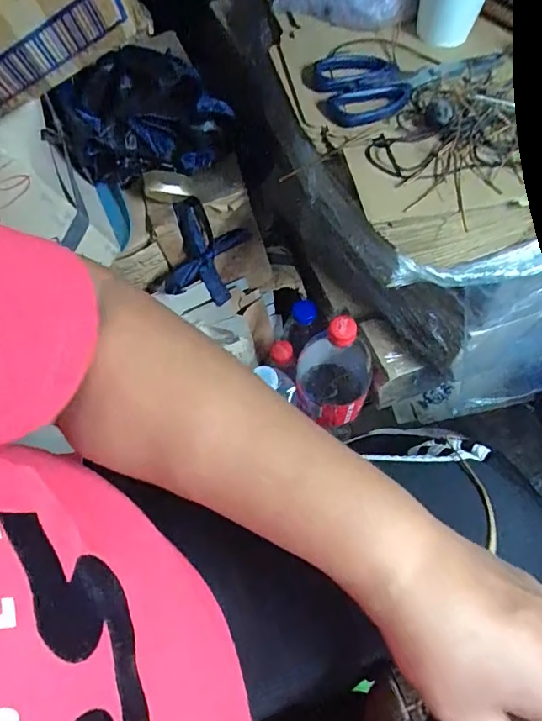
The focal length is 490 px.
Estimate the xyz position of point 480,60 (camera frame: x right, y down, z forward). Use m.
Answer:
(0.195, -0.279, 0.456)

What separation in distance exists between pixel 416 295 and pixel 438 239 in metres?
0.19

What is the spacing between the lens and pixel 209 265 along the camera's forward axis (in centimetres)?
54.9

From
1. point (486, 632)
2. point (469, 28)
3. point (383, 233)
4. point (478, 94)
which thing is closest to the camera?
point (486, 632)

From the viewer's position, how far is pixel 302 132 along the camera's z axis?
433 mm

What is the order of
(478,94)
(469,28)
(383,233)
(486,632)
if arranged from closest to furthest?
(486,632)
(383,233)
(478,94)
(469,28)

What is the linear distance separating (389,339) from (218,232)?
25.0 centimetres

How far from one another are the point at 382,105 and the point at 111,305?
324 mm

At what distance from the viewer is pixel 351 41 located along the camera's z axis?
1.539 feet

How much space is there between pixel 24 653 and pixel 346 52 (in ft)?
1.66

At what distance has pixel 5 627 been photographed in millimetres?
125

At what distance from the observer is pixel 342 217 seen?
1.381ft

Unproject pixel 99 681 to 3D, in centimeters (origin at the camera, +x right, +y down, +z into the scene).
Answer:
(-5.0, 9.3, 14.2)

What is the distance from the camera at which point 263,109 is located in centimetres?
49.3

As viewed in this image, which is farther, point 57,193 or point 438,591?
point 57,193

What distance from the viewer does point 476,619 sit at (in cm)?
20.1

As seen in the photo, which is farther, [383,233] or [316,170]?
[316,170]

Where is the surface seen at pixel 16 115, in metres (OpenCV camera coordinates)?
(-0.202, -0.195, 0.391)

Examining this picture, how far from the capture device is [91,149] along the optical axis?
1.606 ft

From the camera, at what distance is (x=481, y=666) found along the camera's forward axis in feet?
0.65

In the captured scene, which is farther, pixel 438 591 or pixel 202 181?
pixel 202 181

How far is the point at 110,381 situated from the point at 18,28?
0.28m

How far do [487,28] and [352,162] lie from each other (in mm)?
222
